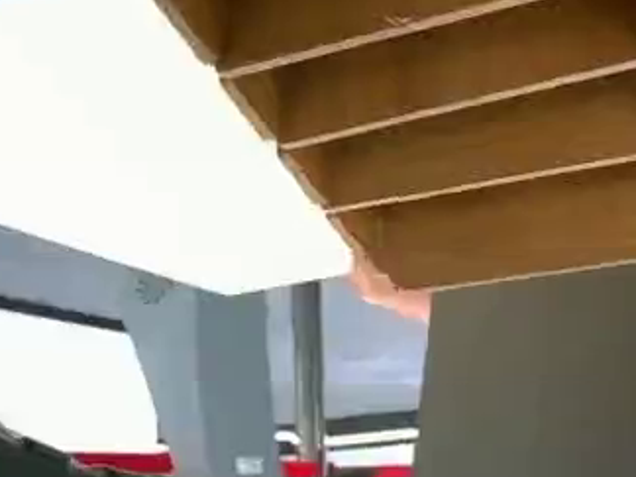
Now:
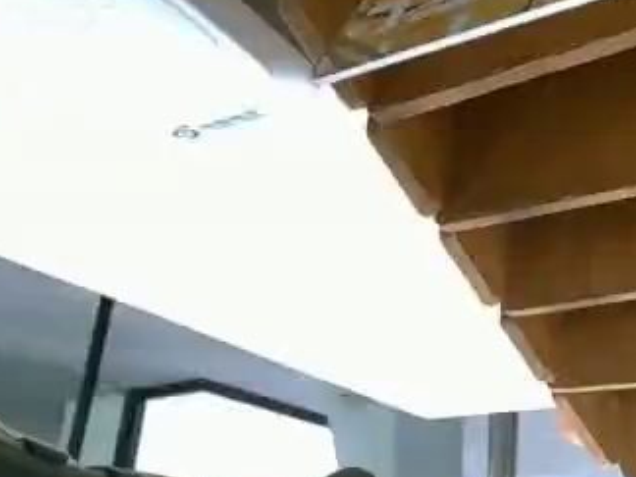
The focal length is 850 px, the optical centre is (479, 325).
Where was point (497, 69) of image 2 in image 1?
out of view
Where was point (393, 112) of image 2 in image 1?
out of view
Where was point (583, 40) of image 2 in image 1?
out of view
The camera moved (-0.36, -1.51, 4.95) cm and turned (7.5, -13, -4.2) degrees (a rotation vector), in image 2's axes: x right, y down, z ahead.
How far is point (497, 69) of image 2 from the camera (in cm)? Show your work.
In image 1: out of view, so can't triangulate
Depth by eye ≈ 12.7 cm
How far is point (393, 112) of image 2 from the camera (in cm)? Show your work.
In image 1: out of view, so can't triangulate
Depth by eye ≈ 14.1 cm
